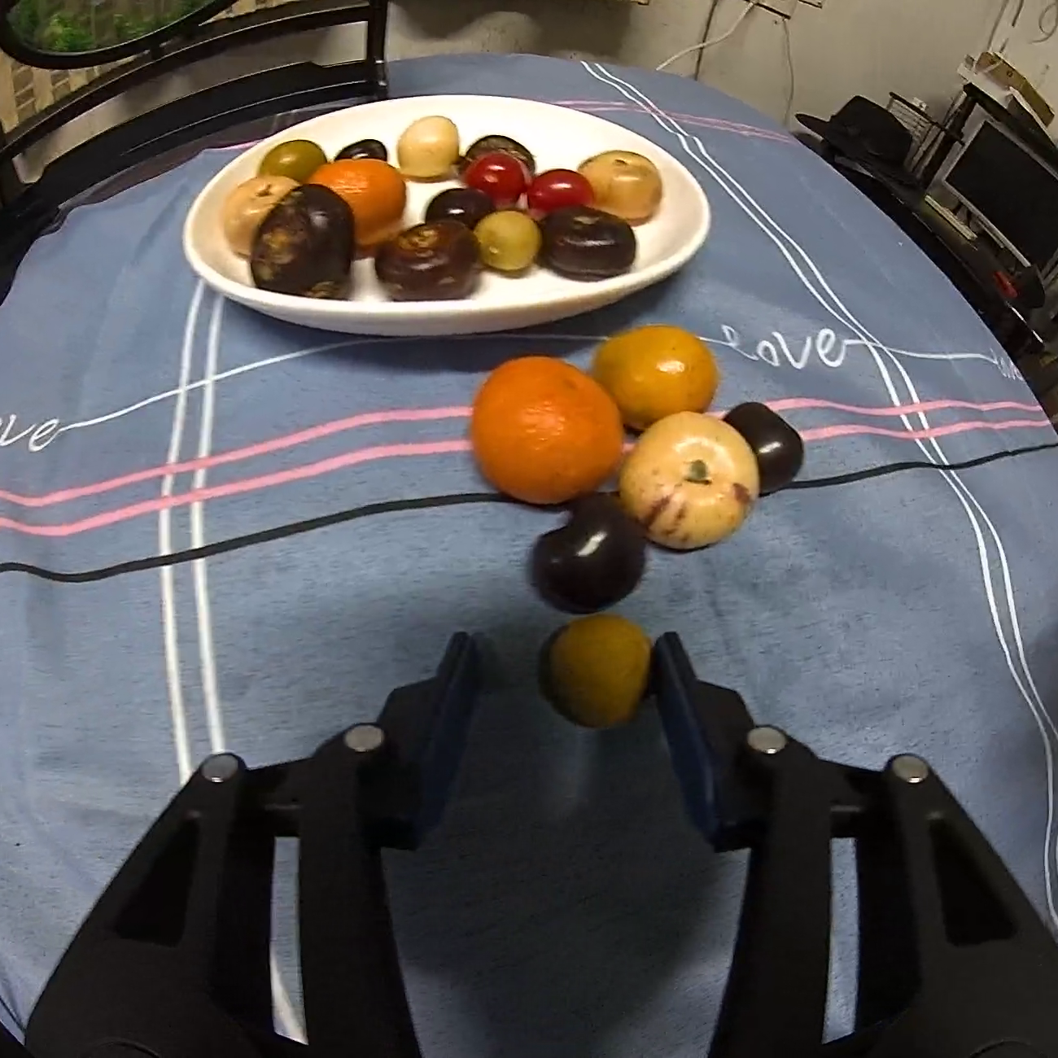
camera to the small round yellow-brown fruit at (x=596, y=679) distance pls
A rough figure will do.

Depth: 11 cm.

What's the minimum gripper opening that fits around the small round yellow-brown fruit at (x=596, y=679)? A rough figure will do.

3 cm, roughly.

